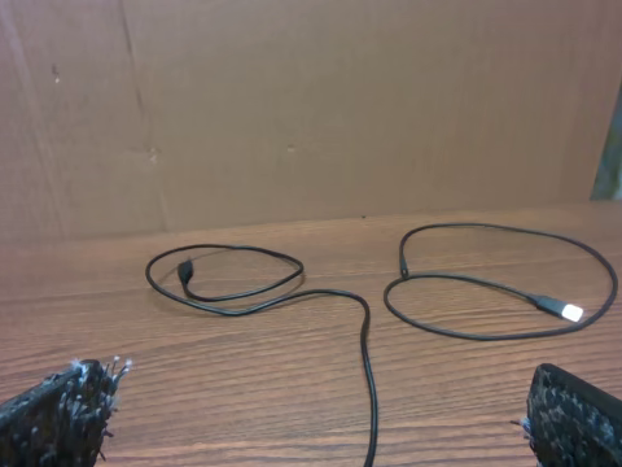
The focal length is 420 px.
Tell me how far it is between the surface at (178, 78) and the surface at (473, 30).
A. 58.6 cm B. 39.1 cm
B.
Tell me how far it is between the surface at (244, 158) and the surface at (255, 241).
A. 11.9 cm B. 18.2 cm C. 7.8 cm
A.
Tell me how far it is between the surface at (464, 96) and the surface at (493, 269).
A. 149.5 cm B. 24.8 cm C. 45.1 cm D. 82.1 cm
B.
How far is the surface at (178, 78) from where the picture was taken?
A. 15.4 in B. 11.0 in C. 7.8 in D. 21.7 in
D.
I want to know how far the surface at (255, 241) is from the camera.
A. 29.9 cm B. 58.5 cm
B.
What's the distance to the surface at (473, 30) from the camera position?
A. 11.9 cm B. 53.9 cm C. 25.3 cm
B.
